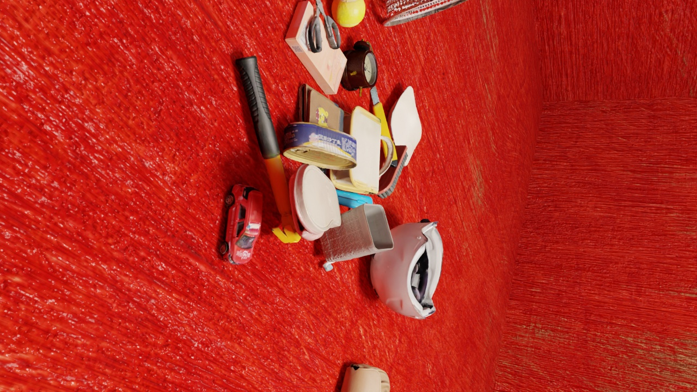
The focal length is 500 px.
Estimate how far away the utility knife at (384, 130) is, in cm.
112.7
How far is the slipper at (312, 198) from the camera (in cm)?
80.4
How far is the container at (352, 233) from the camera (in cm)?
96.0
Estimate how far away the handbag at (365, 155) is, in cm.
102.9
